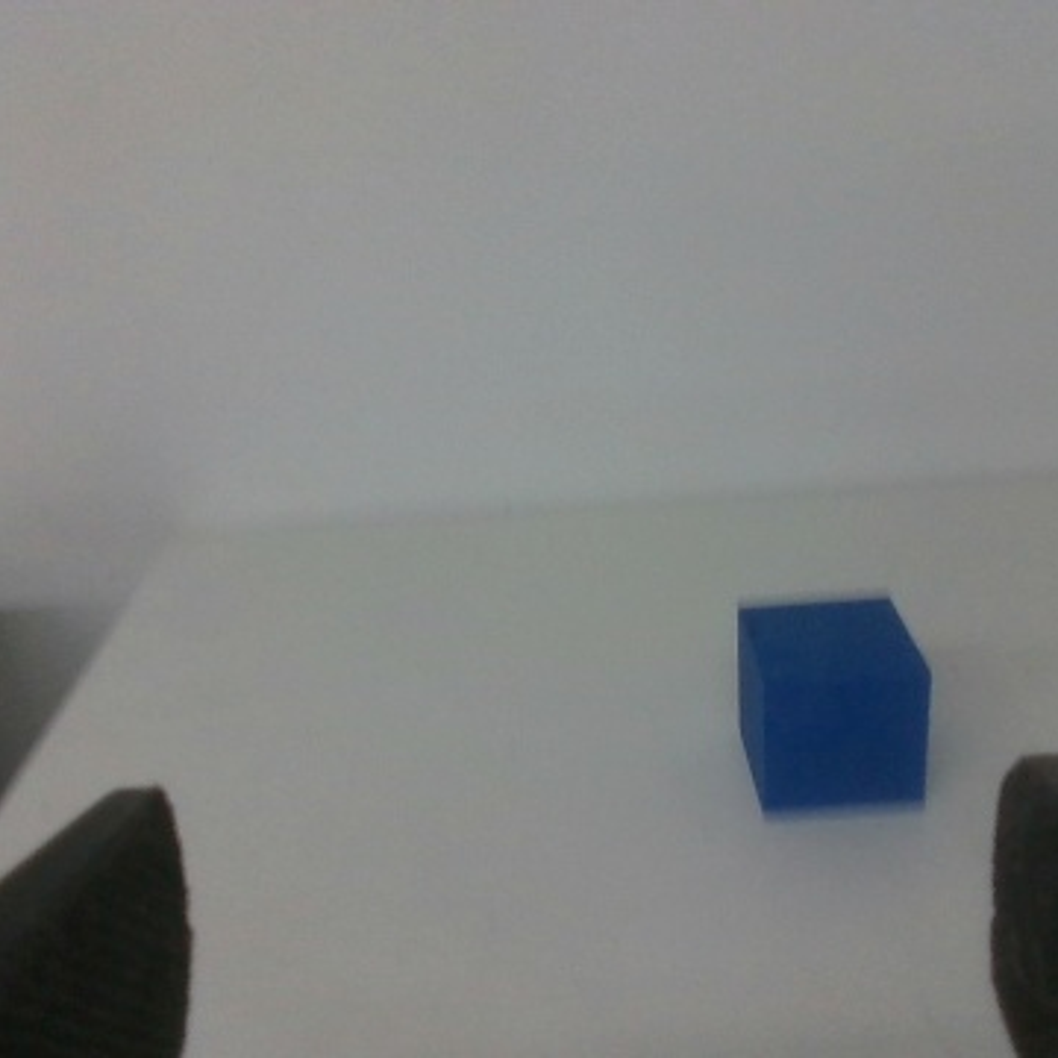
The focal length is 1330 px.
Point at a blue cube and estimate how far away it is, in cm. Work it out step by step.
Position in the image: (836, 677)
Edge pixels: (829, 604), (842, 803)
Apparent size = sqrt((842 - 829)**2 + (803 - 604)**2) = 199 px
True size ~ 6.6 cm
Distance from the camera = focal length * true size / apparent size = 1330 * 6.6 / 199 = 44.1 cm
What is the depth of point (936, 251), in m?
0.613
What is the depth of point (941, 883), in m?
0.394
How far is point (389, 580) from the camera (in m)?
0.609
